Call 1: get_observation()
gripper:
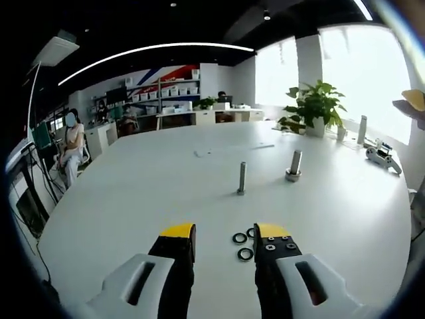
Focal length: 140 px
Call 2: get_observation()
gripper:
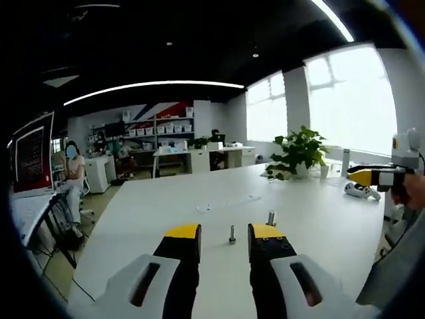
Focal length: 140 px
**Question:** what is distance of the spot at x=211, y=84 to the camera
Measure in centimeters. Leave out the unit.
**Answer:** 353.2

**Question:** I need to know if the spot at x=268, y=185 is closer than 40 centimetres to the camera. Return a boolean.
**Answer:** false

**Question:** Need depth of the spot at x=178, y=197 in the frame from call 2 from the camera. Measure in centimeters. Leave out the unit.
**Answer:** 63.8

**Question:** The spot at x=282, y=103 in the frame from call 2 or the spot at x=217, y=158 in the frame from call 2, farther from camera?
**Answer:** spot at x=217, y=158 in the frame from call 2

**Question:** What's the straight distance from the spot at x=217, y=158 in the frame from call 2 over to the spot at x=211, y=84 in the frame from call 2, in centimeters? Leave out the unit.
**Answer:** 233.2

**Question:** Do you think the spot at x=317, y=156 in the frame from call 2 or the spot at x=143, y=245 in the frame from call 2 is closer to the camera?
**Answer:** spot at x=143, y=245 in the frame from call 2

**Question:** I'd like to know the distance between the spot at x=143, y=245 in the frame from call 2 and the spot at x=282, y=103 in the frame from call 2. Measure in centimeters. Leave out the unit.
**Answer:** 376.7

